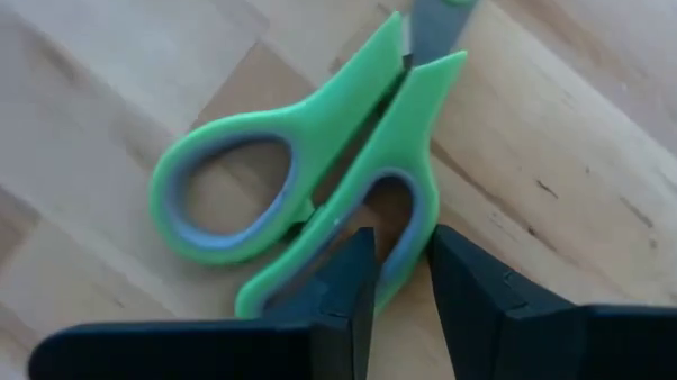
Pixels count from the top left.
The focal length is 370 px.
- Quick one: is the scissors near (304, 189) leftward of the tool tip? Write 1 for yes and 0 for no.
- 1
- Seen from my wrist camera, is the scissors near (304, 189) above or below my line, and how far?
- up 0.8 inches
